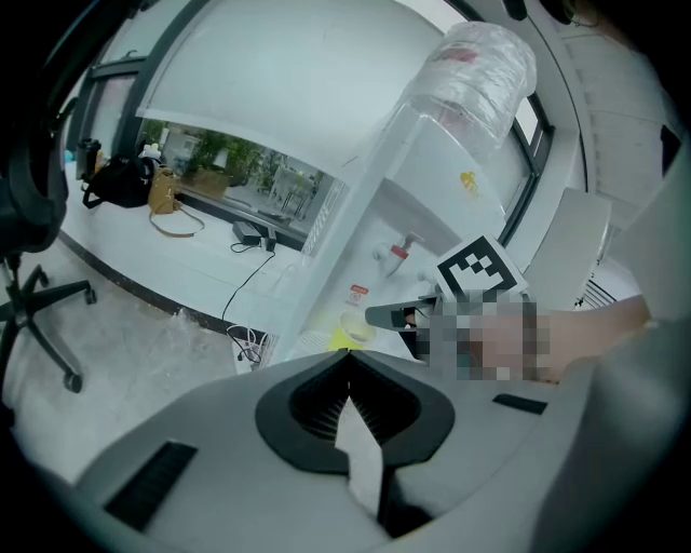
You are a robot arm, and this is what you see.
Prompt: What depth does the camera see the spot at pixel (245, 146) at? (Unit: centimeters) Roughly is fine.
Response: Around 67 centimeters.

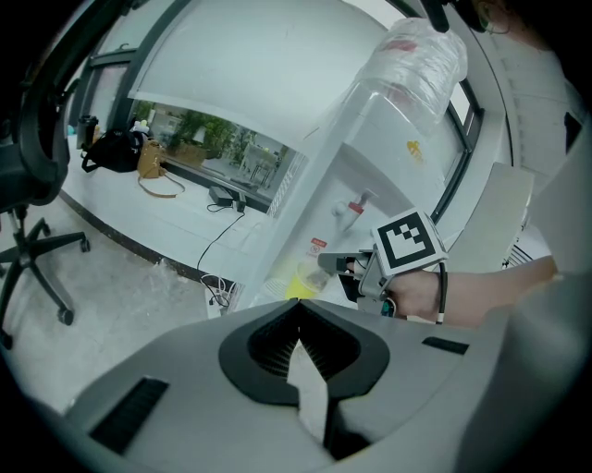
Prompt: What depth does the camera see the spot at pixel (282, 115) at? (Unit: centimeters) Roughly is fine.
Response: Around 61 centimeters.

